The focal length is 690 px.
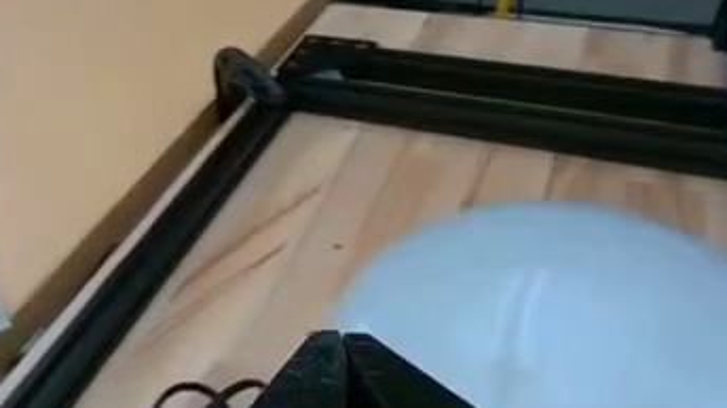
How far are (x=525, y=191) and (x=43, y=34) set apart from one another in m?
0.491

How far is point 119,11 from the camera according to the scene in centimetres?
68.6

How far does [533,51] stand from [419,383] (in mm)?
519

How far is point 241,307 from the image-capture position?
0.362 m

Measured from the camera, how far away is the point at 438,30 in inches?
23.87

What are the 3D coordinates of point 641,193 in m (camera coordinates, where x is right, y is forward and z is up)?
(0.161, 0.434, 0.005)

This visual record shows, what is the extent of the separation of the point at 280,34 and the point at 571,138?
29.3 cm

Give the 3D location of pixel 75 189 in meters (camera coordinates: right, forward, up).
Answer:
(-0.200, 0.453, 0.011)

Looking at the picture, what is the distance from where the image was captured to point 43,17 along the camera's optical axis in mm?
680

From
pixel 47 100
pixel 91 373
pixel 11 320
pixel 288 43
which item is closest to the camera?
pixel 91 373

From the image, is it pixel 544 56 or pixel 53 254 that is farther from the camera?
pixel 544 56

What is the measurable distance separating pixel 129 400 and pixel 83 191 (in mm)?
190

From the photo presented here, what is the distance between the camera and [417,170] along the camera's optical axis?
455 mm

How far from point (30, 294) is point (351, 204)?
20.0 centimetres

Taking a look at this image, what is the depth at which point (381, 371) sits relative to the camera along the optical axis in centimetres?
8.9

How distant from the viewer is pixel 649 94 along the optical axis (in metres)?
0.484

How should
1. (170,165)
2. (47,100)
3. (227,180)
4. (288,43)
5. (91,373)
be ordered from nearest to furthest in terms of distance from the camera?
(91,373)
(227,180)
(170,165)
(47,100)
(288,43)

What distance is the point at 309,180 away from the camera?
448 millimetres

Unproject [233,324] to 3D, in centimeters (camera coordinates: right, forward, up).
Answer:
(-6.9, 35.2, -6.3)

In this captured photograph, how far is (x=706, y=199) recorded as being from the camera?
0.429 meters

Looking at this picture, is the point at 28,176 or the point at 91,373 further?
the point at 28,176

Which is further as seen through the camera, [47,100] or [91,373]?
[47,100]
